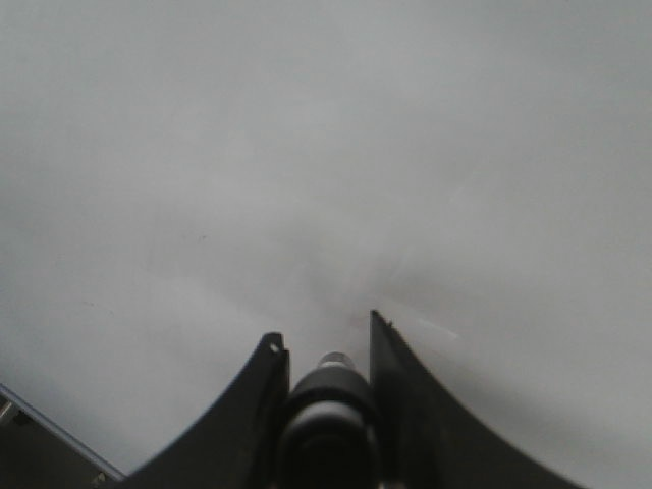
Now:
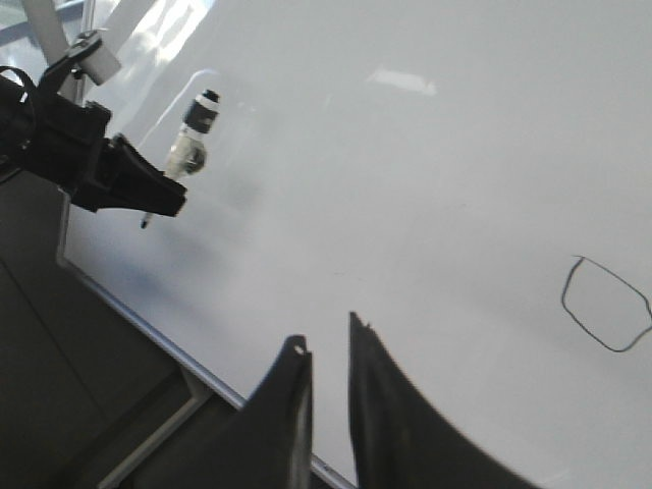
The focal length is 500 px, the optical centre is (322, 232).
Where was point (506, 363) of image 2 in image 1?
hidden
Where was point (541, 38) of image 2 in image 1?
out of view
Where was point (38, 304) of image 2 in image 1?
out of view
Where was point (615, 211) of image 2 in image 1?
[386, 263]
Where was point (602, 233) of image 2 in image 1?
[372, 292]
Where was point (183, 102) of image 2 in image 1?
out of view
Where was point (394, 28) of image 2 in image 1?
out of view
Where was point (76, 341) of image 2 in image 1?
out of view
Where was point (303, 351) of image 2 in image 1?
on the gripper
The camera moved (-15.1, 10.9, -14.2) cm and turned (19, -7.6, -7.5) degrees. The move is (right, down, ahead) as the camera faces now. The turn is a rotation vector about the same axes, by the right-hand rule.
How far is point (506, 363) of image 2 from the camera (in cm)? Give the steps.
Match in image 1: hidden, so can't triangulate
Depth by eye ≈ 39.5 cm
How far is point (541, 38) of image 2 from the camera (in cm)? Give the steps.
Match in image 1: out of view, so can't triangulate
Depth by eye ≈ 38.1 cm
